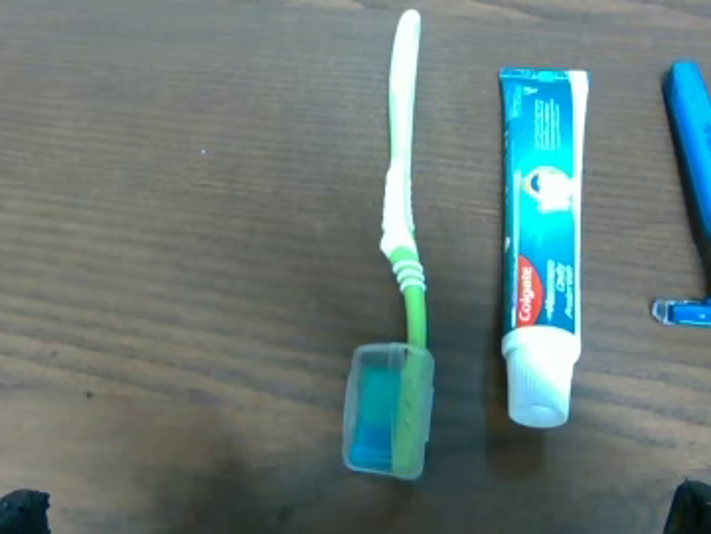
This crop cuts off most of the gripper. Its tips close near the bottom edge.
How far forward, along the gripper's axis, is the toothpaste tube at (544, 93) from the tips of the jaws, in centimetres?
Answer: about 17.1 cm
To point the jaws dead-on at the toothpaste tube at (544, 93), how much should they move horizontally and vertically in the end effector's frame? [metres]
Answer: right by 0.073 m, up by 0.035 m
